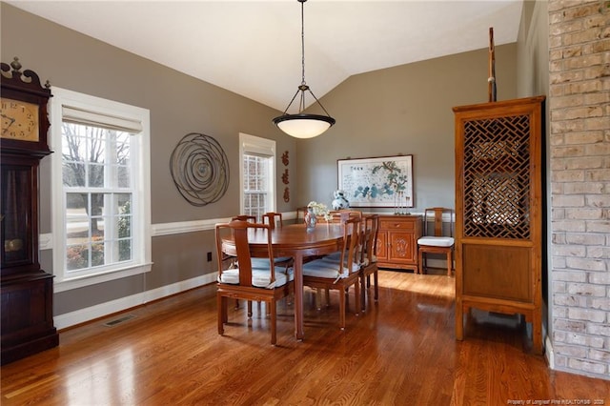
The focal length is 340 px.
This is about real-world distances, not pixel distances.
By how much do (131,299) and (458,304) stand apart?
10.5 ft

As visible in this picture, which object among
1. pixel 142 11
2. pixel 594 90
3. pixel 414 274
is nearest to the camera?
pixel 594 90

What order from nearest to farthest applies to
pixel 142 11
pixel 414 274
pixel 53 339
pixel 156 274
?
pixel 53 339 < pixel 142 11 < pixel 156 274 < pixel 414 274

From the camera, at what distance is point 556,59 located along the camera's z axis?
7.41 ft

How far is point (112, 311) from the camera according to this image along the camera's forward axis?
343 cm

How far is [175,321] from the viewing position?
3.23 m

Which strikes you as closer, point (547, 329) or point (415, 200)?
point (547, 329)

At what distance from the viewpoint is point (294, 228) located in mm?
3941

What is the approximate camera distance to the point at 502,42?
4840mm

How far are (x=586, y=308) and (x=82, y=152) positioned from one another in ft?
13.9

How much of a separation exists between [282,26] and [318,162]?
2.61 metres

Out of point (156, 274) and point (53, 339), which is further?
point (156, 274)

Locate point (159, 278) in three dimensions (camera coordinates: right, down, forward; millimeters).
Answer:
(-1662, 866, 3934)

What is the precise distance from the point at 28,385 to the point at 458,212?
320 cm

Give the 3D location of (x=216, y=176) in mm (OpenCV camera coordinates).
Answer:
(-1199, -357, 4680)

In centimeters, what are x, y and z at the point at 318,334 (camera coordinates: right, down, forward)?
(12, 111, 291)

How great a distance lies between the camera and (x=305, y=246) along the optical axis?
2748 millimetres

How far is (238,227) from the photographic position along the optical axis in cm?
265

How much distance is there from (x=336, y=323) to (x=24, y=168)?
2822 millimetres

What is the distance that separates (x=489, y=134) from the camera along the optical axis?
2.67 metres

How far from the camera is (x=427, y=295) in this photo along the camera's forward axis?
3.96 m

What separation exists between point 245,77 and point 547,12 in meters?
3.54
